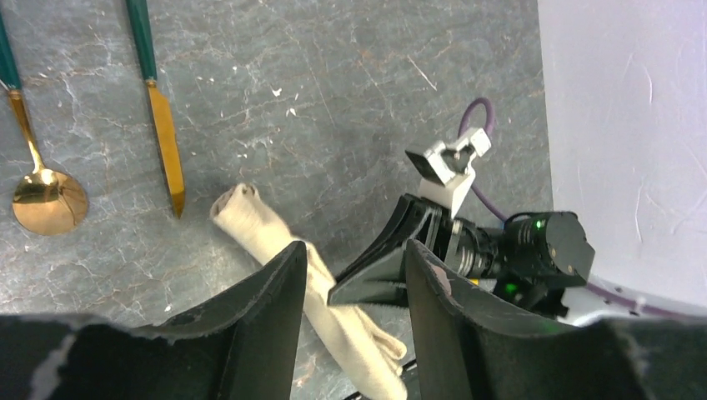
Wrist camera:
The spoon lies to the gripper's left.
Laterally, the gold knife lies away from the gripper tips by 17.5 centimetres left.
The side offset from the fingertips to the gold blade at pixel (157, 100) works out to 16.6 centimetres left.
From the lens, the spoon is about 25.3 centimetres away.
